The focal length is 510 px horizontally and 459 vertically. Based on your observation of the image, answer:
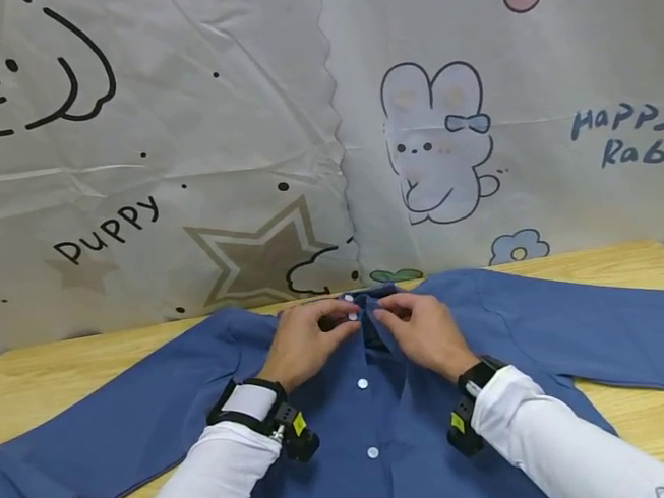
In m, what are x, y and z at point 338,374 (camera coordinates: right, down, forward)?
(0.007, 0.164, 0.600)

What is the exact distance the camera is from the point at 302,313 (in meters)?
0.535

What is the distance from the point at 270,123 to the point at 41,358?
504 millimetres

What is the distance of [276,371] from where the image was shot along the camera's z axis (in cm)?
49.9

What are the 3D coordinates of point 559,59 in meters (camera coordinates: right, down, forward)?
(0.256, -0.236, 0.559)

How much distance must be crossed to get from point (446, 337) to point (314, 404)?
19.1 cm

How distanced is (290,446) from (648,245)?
60.1 cm

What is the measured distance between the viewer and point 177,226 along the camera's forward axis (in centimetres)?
65.3

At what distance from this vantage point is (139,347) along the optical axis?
0.713 metres

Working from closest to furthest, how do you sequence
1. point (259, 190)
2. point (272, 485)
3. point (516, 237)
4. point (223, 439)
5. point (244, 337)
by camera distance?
point (223, 439) → point (272, 485) → point (259, 190) → point (244, 337) → point (516, 237)

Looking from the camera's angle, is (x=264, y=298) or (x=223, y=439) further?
(x=264, y=298)

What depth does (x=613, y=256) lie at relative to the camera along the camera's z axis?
73.0 cm

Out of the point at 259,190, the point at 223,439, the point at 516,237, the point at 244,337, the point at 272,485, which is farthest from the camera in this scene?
the point at 516,237

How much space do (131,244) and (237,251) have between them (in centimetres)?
13.5

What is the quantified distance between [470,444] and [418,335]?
12.0 centimetres

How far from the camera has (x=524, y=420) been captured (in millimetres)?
410

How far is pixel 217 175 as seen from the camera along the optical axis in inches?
23.75

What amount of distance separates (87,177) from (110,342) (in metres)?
0.286

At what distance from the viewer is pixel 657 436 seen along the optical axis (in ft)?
1.678

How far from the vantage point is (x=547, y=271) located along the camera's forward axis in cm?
72.9

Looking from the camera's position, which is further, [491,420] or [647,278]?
[647,278]

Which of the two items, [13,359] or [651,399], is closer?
[651,399]

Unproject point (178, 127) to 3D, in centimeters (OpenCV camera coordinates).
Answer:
(-17.3, -15.2, 56.7)
